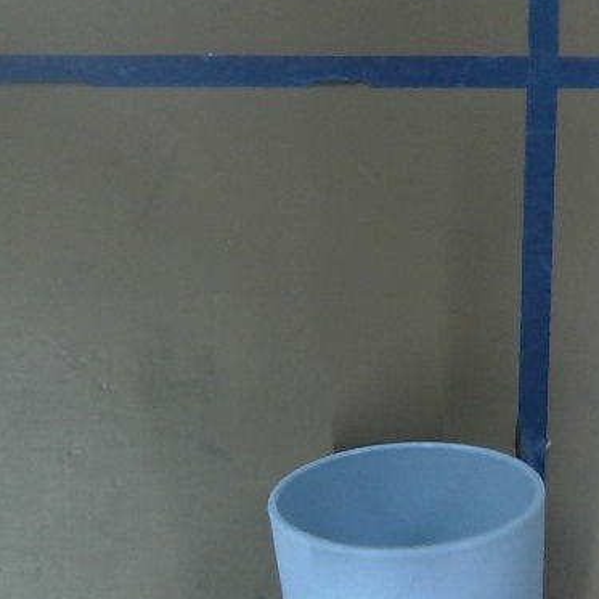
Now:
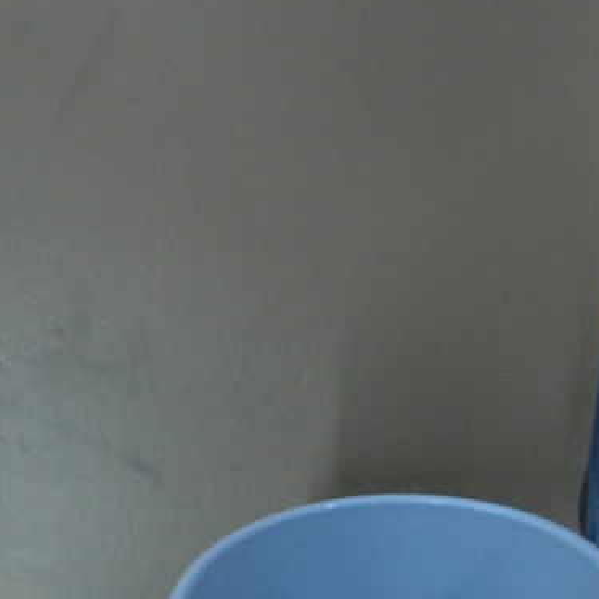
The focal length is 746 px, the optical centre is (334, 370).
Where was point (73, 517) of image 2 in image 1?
[169, 491]
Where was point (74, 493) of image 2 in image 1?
[169, 473]
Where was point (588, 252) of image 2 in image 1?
[502, 275]
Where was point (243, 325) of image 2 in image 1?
[277, 345]
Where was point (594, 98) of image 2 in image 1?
[495, 175]
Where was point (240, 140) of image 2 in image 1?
[264, 223]
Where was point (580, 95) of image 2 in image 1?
[485, 174]
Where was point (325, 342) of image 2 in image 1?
[333, 352]
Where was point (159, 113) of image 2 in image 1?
[209, 209]
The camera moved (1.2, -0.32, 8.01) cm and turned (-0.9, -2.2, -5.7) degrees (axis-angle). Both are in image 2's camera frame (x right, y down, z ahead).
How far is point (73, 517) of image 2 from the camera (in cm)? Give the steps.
Match in image 1: (169, 491)
Lens distortion: small
With the camera's turn undone = (169, 491) rotated by (0.9, 2.2, 5.7) degrees = (189, 463)
Shift in x = 189 - 73 = 116 px
Pixels from centre = 189 - 334 = -145 px
Depth = (focal length × move right - pixels from centre × move ahead) / shift = (746 × 1.2 - (-145) × 8.01) / 116 = (895.2 - (-1161.45)) / 116 = 2056.65 / 116 = 17.7 cm
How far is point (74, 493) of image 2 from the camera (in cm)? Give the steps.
Match in image 1: (169, 473)
Lens distortion: small
With the camera's turn undone = (169, 473) rotated by (0.9, 2.2, 5.7) degrees = (190, 445)
Shift in x = 190 - 74 = 116 px
Pixels from centre = 190 - 334 = -144 px
Depth = (focal length × move right - pixels from centre × move ahead) / shift = (746 × 1.2 - (-144) × 8.01) / 116 = (895.2 - (-1153.44)) / 116 = 2048.64 / 116 = 17.7 cm
